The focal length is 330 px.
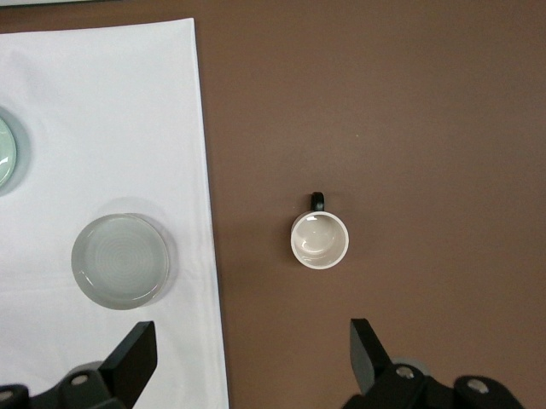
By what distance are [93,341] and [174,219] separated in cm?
29.0

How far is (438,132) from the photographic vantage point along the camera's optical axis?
0.605m

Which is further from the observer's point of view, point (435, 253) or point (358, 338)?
point (435, 253)

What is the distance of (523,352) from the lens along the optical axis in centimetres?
62.0

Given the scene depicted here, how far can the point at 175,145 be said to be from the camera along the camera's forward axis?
0.613m

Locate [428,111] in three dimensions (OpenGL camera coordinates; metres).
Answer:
(0.282, 0.174, -0.603)

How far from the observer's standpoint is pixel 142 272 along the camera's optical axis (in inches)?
24.45

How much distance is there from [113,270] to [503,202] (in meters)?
0.744

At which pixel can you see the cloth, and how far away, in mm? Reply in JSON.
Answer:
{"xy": [128, 170], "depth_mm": 617}

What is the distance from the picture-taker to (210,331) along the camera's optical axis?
63.1 centimetres

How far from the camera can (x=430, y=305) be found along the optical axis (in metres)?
0.621

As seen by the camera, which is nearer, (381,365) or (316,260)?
(381,365)

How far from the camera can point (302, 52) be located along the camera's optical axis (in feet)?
1.971

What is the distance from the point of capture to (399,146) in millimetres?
608

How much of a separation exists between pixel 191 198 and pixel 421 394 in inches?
22.17

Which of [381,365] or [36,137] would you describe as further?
[36,137]

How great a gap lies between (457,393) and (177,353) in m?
0.635

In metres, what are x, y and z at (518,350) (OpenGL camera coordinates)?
(0.460, -0.275, -0.620)
